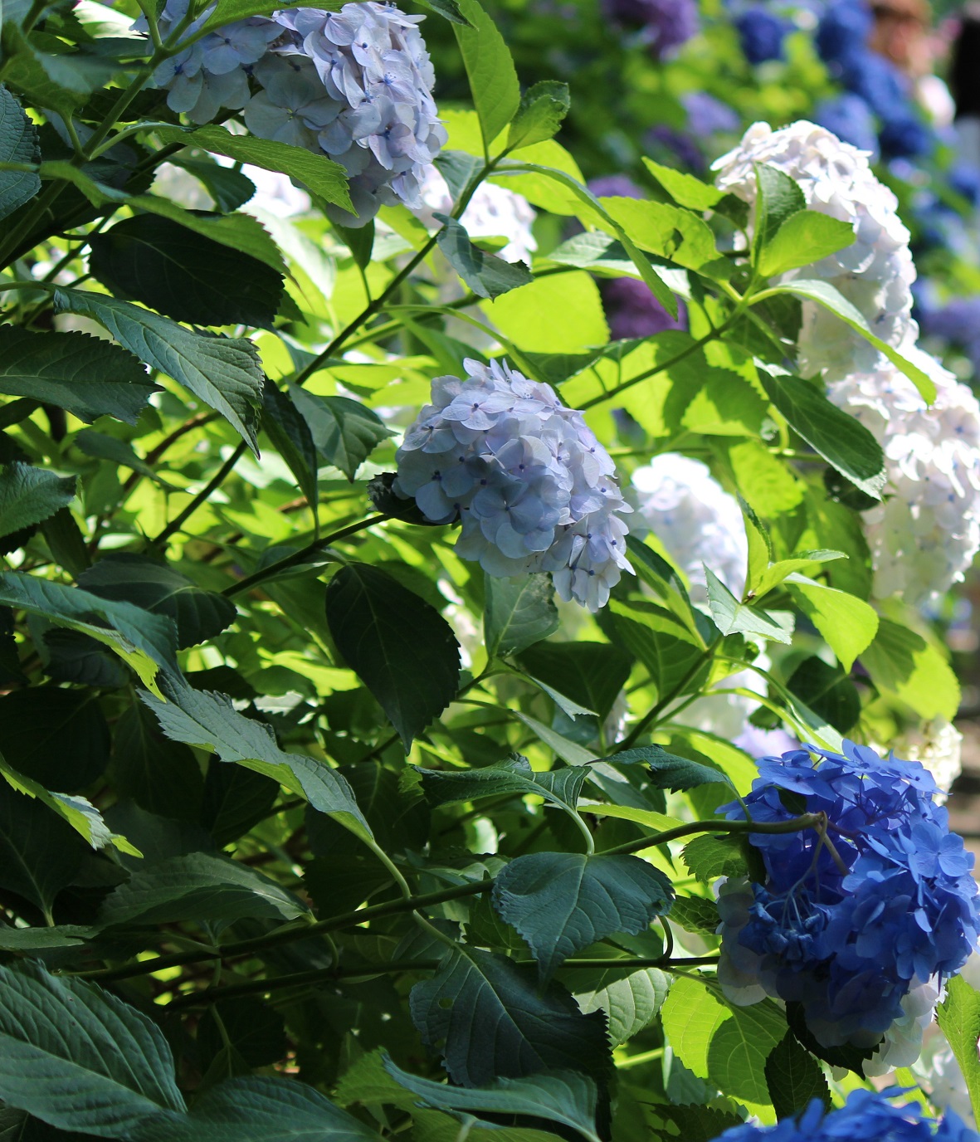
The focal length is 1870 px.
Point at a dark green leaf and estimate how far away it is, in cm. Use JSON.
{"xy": [181, 355], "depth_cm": 96.5}
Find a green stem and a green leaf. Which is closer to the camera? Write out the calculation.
Green stem: at (300, 554), depth ≈ 112.7 cm
Green leaf: at (254, 749), depth ≈ 92.7 cm
Compare the depths: 92.7 < 112.7
Closer: green leaf
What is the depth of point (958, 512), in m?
1.42
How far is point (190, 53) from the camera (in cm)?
99.8
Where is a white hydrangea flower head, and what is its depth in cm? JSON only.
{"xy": [843, 269], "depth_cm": 131.9}
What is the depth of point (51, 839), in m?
1.03
